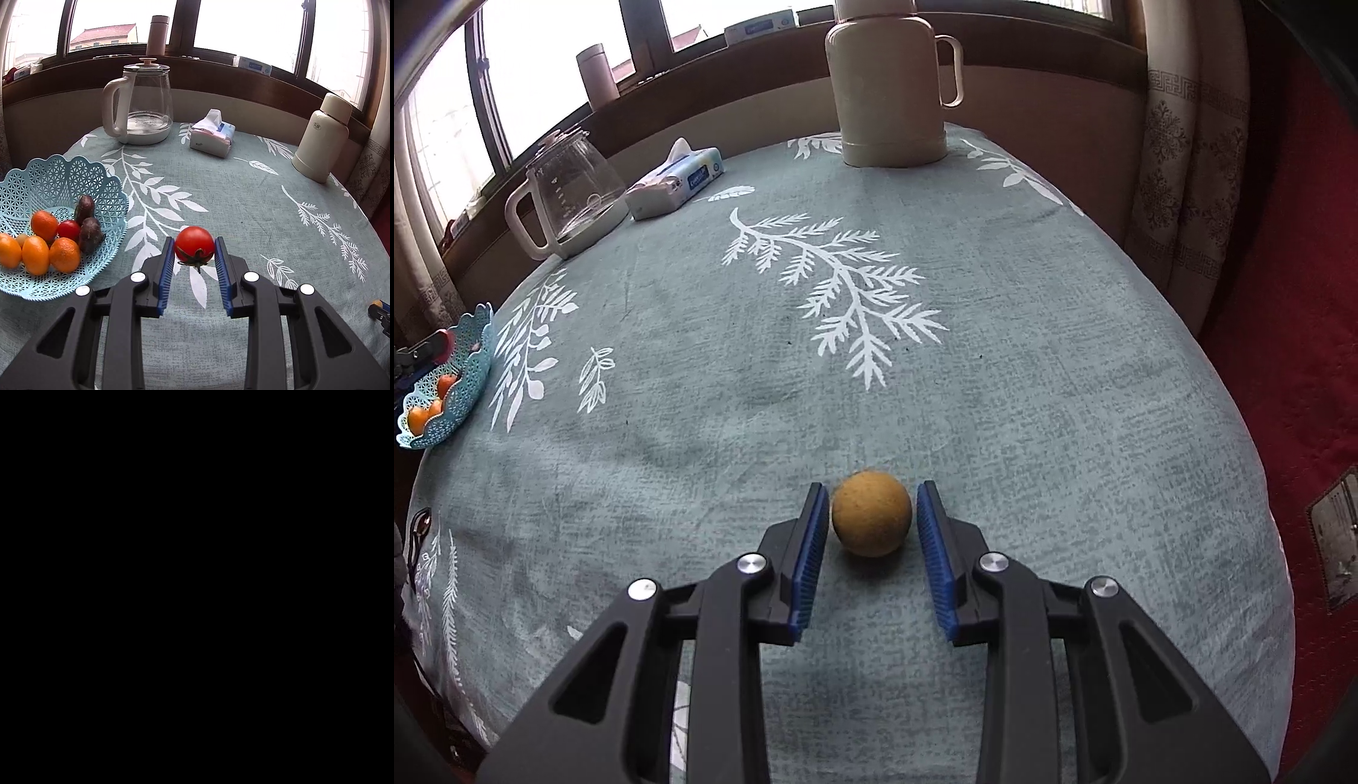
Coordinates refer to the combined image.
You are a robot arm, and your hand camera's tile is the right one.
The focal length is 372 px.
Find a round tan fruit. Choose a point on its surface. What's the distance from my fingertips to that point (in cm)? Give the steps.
Where the fingertips would meet: pixel (875, 500), depth ≈ 12.9 cm
Round tan fruit: pixel (873, 520), depth ≈ 10.2 cm
Ahead = object depth − fingertip depth = 10.2 − 12.9 = -2.7 cm
Right of the fingertips ≈ -0.1 cm
Down from the fingertips ≈ -0.2 cm
Straight-line distance = √(ahead² + right² + down²) = √((-2.7)² + (-0.1)² + (-0.2)²) = 2.7 cm
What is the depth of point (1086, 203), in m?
0.659
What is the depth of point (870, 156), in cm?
34.3
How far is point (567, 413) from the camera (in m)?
0.185
